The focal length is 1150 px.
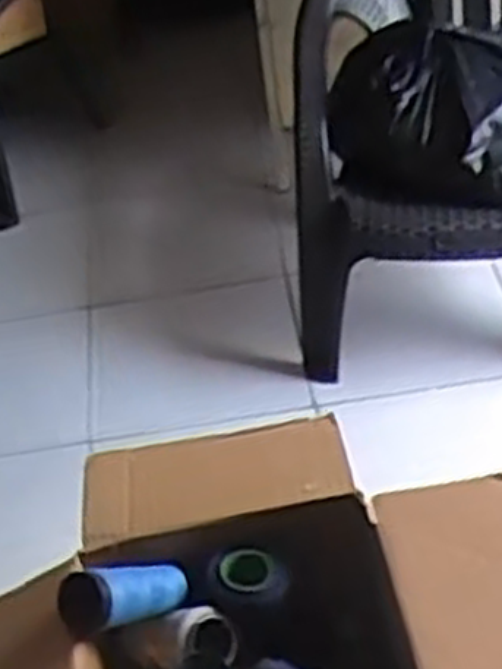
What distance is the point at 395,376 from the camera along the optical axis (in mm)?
1992

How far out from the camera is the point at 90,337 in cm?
210.8

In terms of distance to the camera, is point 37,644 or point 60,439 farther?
point 60,439

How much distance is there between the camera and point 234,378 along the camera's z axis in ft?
6.639

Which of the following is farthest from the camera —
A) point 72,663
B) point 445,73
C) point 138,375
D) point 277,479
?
point 138,375

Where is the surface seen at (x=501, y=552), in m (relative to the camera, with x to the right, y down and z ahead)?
(0.179, 0.156, 0.813)

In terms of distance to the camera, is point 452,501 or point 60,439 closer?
point 452,501

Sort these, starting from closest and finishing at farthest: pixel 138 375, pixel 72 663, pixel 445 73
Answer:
pixel 72 663 → pixel 445 73 → pixel 138 375

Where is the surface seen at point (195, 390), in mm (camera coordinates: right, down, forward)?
(-97, 98, 2003)

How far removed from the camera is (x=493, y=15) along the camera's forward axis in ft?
6.890

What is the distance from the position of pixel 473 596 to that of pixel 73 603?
27.9 cm

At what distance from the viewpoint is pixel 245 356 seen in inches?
81.17

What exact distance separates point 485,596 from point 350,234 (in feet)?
3.589

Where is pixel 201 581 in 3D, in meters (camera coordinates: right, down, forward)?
(-0.038, 0.190, 0.871)

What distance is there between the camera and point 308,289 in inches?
74.44

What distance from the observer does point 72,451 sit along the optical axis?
6.174 feet

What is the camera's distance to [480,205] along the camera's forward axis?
5.798 feet

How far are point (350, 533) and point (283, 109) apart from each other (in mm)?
1609

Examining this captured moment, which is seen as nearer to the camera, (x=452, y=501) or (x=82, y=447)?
(x=452, y=501)

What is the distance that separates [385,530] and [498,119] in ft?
3.570

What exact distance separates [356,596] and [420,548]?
10.1 cm

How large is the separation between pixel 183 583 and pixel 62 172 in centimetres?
179.3

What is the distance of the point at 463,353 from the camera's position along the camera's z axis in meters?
2.041
